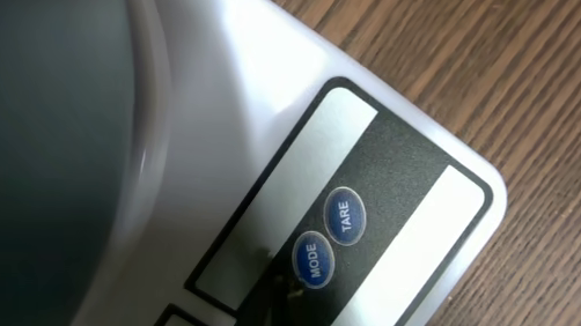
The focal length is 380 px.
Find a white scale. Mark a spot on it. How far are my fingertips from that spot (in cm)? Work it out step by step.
Where the fingertips would meet: at (283, 297), depth ~ 9.5 cm
White scale: at (266, 105), depth ~ 9.6 cm
Forward = object depth - fingertip depth = 9.6 - 9.5 = 0.1 cm
Right of the fingertips ~ -0.4 cm
Down from the fingertips ~ -4.9 cm
Total distance = sqrt(forward**2 + right**2 + down**2) = sqrt(0.1**2 + (-0.4)**2 + (-4.9)**2) = 4.9 cm
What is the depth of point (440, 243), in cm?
10.2
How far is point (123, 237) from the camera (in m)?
0.10
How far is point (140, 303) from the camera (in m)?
0.10
